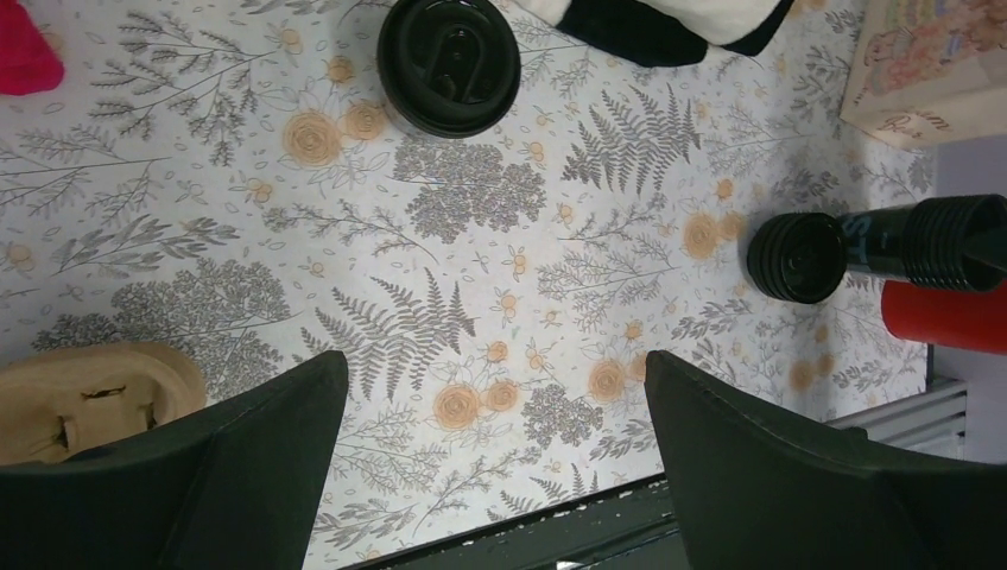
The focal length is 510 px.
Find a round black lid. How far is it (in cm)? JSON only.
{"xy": [449, 58], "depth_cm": 29.7}
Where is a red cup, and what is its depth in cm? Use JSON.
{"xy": [956, 320], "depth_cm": 55.8}
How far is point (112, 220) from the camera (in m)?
0.331
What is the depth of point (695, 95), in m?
0.491
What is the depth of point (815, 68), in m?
0.545
